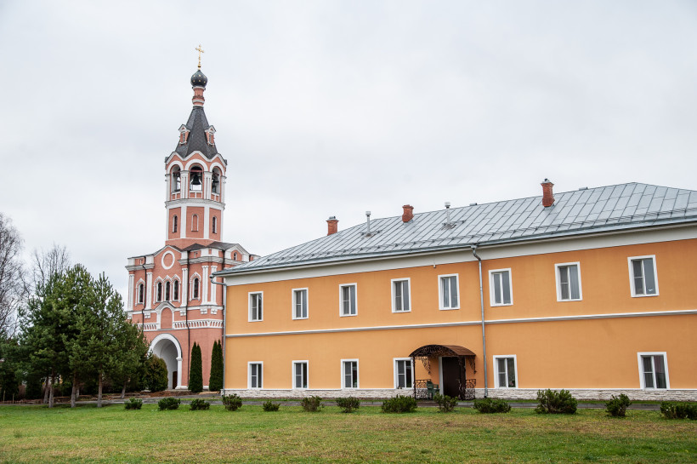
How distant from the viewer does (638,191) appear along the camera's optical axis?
2566 centimetres

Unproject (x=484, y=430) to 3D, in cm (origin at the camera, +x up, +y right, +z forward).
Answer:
(-429, 295, 1409)

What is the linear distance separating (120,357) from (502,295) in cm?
1751

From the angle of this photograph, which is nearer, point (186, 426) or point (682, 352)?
point (186, 426)

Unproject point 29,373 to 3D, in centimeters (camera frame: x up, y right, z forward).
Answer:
(-639, -1445, 2948)

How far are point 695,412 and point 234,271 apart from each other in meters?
22.1

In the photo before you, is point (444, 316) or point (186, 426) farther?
point (444, 316)

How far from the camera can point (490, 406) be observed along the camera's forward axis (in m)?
18.2

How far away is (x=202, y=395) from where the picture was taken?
1533 inches

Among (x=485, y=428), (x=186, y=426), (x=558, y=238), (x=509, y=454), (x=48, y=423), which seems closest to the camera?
(x=509, y=454)

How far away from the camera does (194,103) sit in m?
54.4

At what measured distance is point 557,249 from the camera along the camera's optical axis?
2442 centimetres

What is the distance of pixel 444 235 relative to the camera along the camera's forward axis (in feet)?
91.8

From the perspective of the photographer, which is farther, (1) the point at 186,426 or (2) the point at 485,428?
(1) the point at 186,426

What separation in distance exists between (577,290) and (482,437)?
41.1 feet

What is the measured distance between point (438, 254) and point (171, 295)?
2869 cm

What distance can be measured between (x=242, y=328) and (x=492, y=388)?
13015mm

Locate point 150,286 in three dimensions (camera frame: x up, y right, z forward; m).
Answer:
(-4.24, -15.46, 50.72)

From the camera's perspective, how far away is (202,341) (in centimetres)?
4678

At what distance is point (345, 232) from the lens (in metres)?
33.1

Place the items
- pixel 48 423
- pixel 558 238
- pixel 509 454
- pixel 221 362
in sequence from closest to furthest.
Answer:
pixel 509 454 < pixel 48 423 < pixel 558 238 < pixel 221 362

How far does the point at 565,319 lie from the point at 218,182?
114 ft

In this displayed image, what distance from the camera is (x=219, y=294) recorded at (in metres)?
48.5
